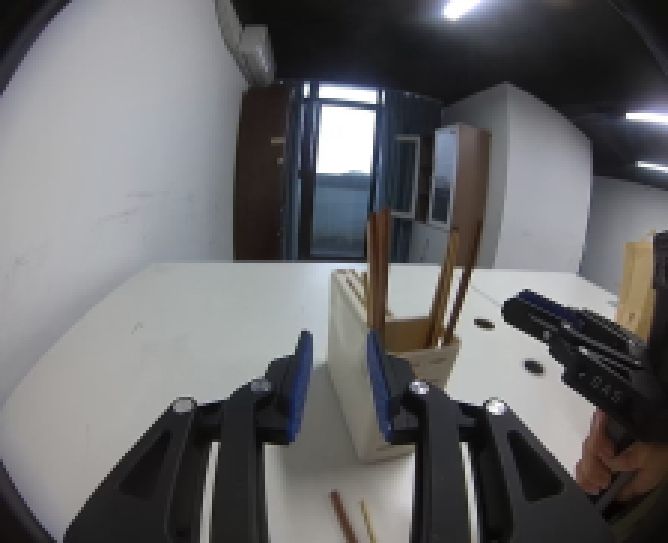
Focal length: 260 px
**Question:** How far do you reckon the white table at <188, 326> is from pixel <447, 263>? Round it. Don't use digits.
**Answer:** forty-nine centimetres

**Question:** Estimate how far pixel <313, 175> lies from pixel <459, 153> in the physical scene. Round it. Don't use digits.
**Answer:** one hundred eighty-two centimetres

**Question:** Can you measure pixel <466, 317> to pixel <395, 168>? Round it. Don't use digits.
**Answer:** two hundred eighty-four centimetres

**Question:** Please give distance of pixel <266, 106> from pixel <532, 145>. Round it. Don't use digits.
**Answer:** two hundred fifty-two centimetres

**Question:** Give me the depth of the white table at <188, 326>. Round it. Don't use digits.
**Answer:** forty-six centimetres

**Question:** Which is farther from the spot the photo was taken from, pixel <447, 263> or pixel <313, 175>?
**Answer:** pixel <313, 175>

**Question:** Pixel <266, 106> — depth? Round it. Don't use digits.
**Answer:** one hundred eighty-one centimetres

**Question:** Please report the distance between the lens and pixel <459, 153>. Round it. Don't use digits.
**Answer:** one hundred ninety-eight centimetres

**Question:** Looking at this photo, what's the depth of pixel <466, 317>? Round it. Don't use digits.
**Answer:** fifty-nine centimetres

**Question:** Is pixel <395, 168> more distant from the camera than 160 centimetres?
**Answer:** yep

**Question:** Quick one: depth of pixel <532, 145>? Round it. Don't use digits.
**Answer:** one hundred seventy centimetres

